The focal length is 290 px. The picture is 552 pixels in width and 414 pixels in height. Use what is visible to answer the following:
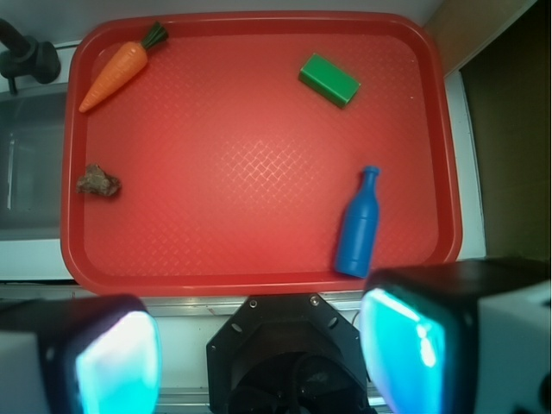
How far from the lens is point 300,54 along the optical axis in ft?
1.07

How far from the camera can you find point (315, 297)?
0.28 metres

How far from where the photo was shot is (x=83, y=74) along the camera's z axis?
1.029 feet

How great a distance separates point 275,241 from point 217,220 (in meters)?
0.07

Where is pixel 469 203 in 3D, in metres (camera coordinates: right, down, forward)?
(0.241, -0.008, 0.317)

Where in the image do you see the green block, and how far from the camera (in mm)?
(329, 80), 313 mm

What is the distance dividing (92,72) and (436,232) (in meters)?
0.44

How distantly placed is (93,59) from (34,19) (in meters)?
0.08

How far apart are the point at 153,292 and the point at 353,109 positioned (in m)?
0.30

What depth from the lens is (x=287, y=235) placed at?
1.009 ft

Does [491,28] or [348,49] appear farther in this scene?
[348,49]

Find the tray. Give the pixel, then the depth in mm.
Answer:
(259, 281), 291 mm

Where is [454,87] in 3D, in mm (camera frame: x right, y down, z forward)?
(232, -149, 325)

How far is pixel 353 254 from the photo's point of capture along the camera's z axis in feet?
0.93

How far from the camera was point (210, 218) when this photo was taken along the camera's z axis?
0.31 m

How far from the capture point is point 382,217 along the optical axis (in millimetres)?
310

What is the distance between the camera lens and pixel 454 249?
11.67 inches
